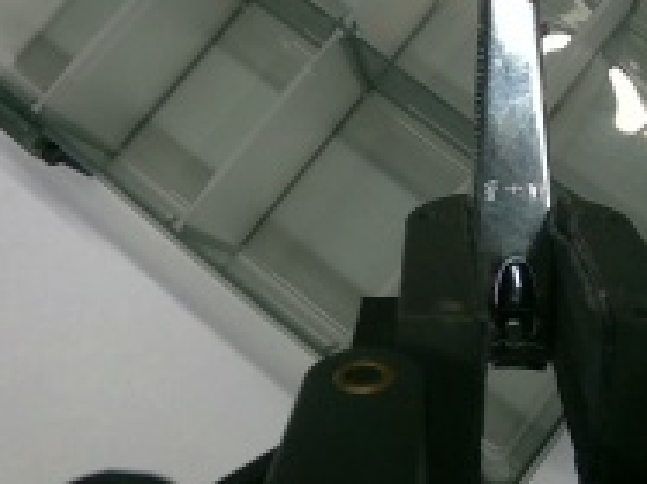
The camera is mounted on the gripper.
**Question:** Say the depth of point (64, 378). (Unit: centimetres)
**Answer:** Close to 22.8 centimetres.

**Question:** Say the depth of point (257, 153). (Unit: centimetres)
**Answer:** Close to 18.9 centimetres.

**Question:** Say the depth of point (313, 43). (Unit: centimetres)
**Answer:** Close to 22.6 centimetres.

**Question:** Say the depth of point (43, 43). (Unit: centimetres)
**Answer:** Close to 24.7 centimetres.

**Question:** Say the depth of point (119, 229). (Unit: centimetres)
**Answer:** Close to 23.2 centimetres.

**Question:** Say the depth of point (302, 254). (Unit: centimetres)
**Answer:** Close to 21.9 centimetres.

